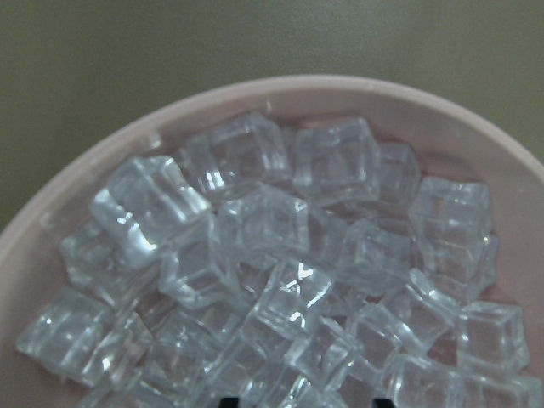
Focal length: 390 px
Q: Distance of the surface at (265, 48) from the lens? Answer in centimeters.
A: Around 19.3 cm.
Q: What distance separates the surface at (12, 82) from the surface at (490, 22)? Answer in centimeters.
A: About 24.1 cm, straight-line.
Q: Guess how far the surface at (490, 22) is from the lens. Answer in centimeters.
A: Close to 21.2 cm.
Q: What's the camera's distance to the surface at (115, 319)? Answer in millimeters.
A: 139 mm or so.
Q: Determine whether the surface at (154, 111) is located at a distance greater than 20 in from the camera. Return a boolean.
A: false
